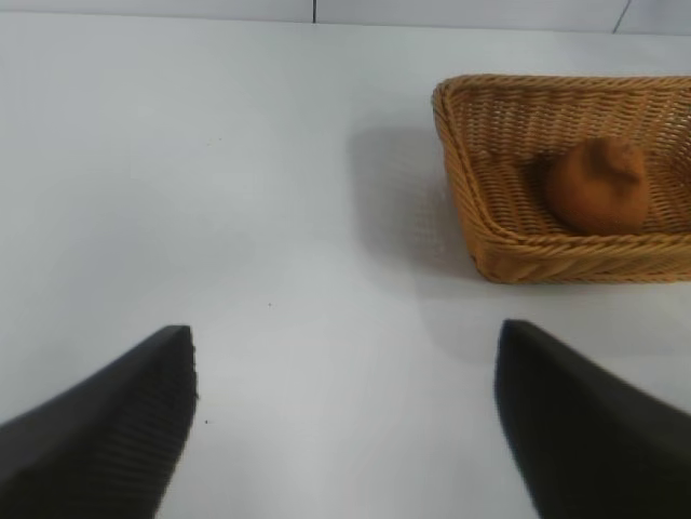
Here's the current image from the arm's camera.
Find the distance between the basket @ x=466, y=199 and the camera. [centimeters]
40.3
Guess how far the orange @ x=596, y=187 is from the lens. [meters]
0.462
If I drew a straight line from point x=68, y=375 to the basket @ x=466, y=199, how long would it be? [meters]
0.297
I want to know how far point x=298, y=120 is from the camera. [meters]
0.561
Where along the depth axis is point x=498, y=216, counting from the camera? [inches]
18.7
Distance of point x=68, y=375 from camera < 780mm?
yes
